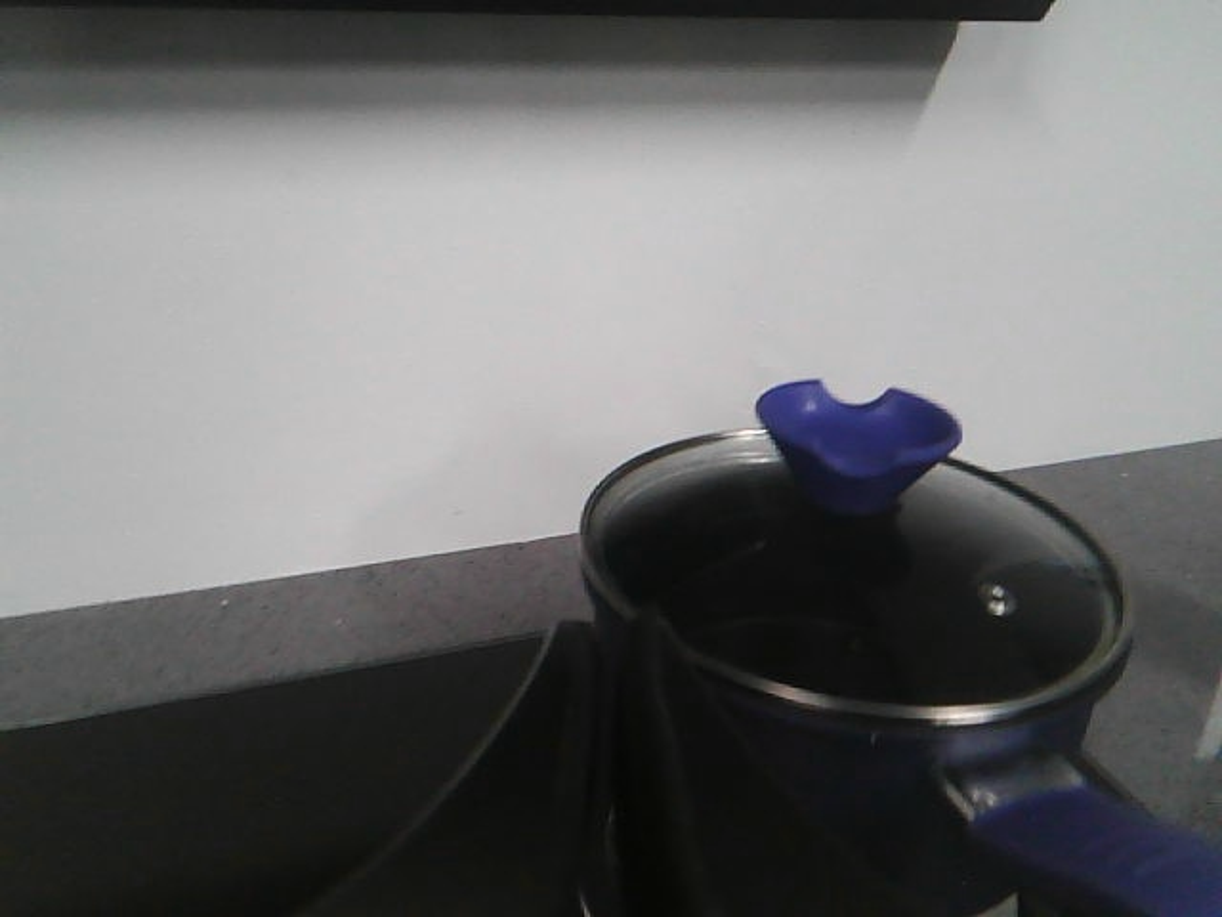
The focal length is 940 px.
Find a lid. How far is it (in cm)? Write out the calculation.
Pixel: (957, 606)
Endpoints: (584, 536), (1125, 622)
Apparent size = sqrt((1125 - 584)**2 + (622 - 536)**2) = 548 px
Actual size ~ 16.1 cm
Depth = focal length * actual size / apparent size = 940 * 16.1 / 548 = 27.6 cm
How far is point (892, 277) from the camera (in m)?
0.59
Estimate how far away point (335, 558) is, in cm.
54.4
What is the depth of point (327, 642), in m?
0.49
